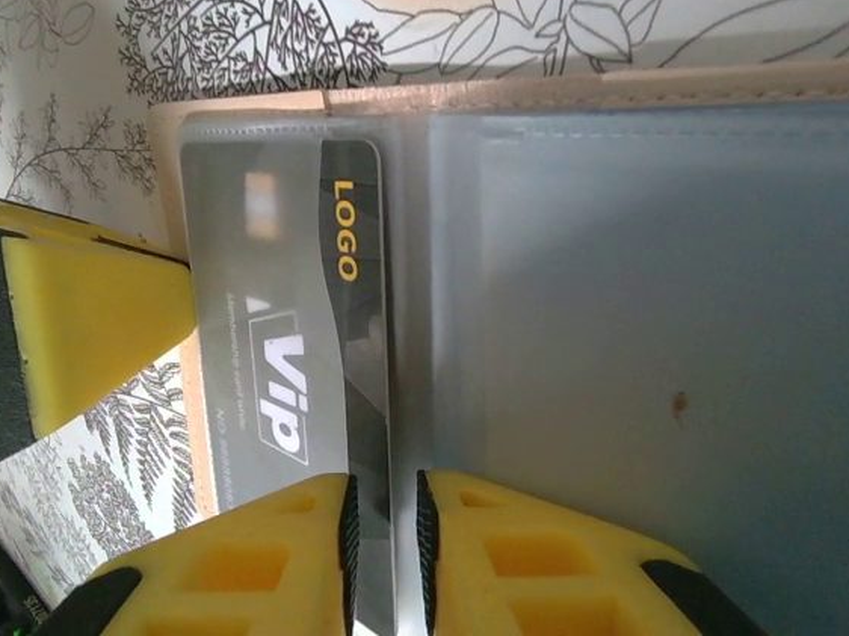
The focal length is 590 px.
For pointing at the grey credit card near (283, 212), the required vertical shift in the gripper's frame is up.
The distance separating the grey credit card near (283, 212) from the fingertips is 5.0cm.
